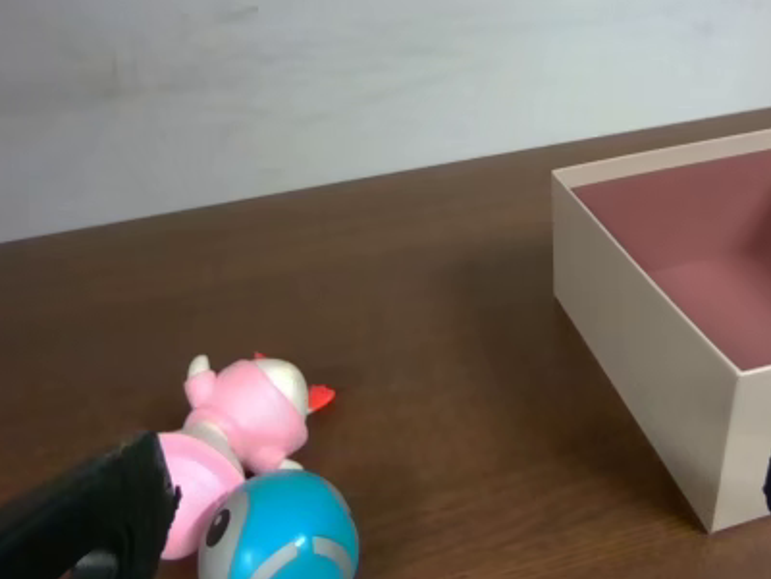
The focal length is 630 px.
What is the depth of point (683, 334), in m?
0.257
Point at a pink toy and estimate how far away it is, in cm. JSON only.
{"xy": [253, 400], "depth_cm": 30.5}
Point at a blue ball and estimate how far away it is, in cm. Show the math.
Location: (278, 537)
Edge pixels: (209, 526), (353, 526)
Apparent span = 353 - 209 = 144 px
Actual span ≈ 5.3 cm
Distance = focal length * actual span / apparent span = 630 * 5.3 / 144 = 23.2 cm
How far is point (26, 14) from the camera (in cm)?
50.2
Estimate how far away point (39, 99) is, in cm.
53.1
